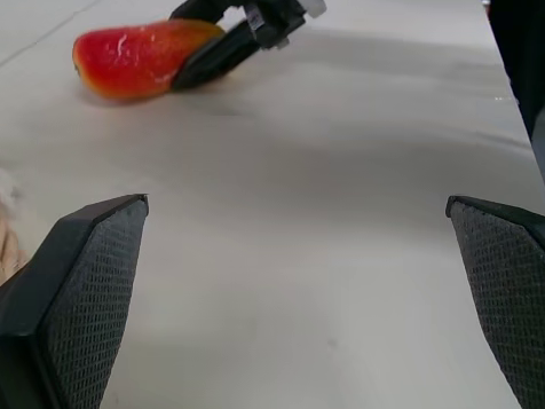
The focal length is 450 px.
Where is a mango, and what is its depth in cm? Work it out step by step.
Pixel: (131, 62)
Edges: (145, 25), (155, 96)
Span in the image = √((155 − 145)² + (96 − 25)²) = 72 px
Physical span ≈ 4.5 cm
Depth = focal length × physical span ÷ span in the image = 450 × 4.5 ÷ 72 = 28.1 cm
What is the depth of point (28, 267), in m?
0.067
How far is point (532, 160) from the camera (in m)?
0.279
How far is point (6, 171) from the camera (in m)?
0.246
